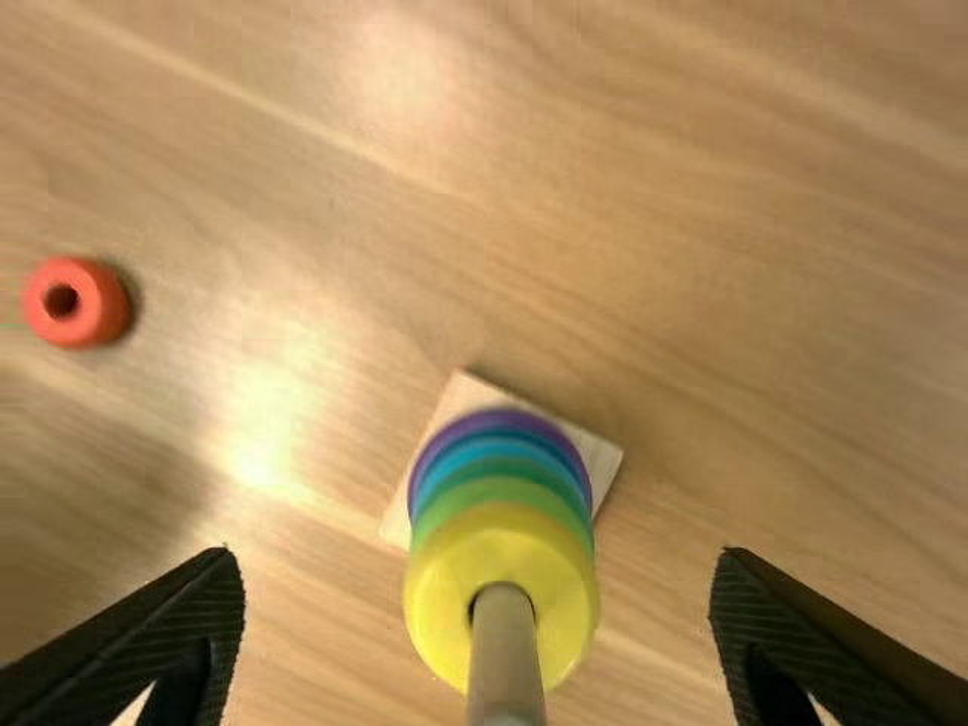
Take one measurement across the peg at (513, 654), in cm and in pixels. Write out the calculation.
Physical size: about 1.4 cm
Endpoints: (471, 654), (537, 654)
Size in the image = 537 - 471 = 66 px
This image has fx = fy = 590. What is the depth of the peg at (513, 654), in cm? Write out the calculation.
Depth = focal length * physical size / size in the image = 590 * 1.4 / 66 = 12.5 cm
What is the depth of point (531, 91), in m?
0.272
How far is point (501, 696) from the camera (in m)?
0.103
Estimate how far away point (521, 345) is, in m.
0.277
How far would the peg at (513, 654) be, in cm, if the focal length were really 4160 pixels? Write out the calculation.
Depth = focal length * physical size / size in the image = 4160 * 1.4 / 66 = 88.2 cm
